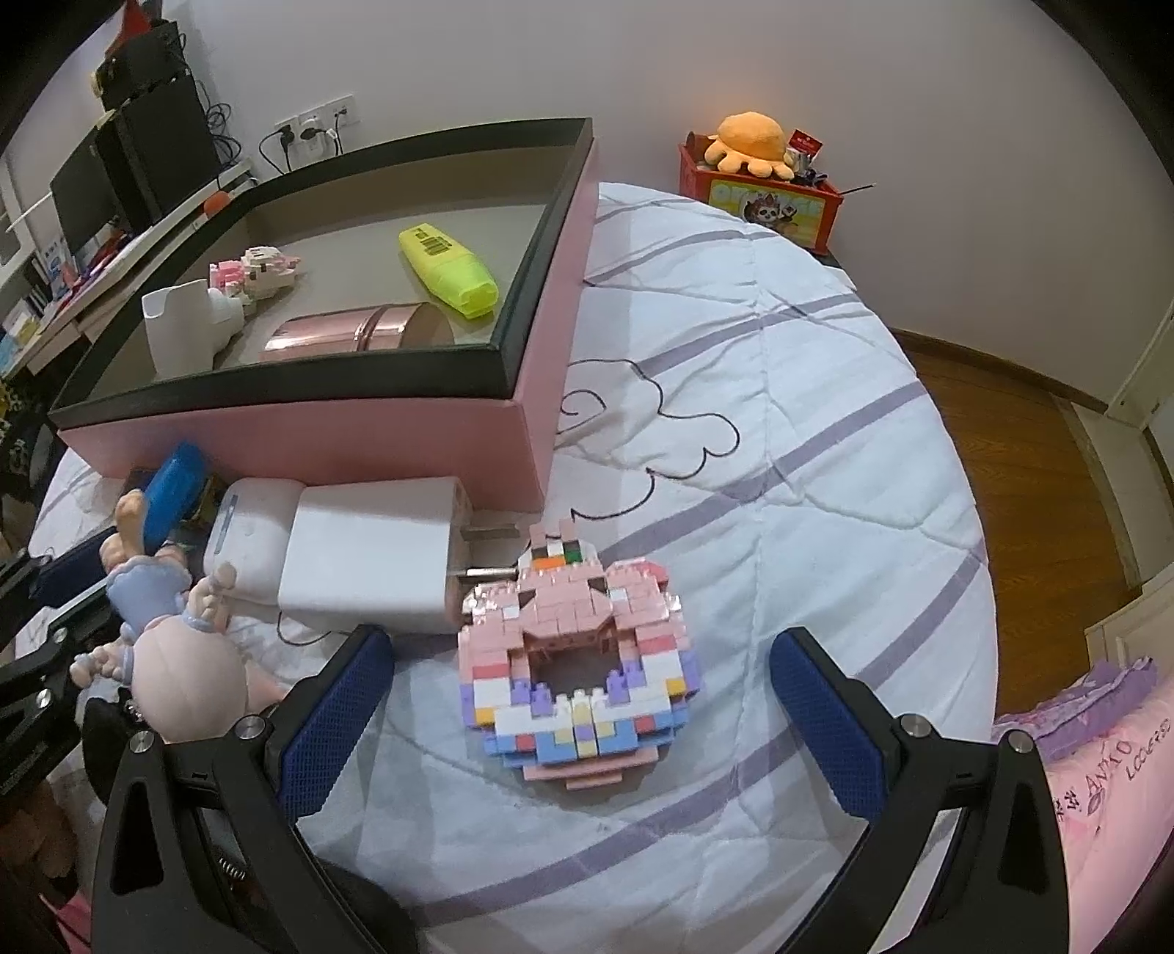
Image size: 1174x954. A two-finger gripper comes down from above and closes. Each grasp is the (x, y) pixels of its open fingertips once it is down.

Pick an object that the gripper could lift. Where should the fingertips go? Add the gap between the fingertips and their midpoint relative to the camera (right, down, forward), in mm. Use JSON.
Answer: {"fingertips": [[397, 288], [481, 253]], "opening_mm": 45, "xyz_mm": [-68, -114, 193]}

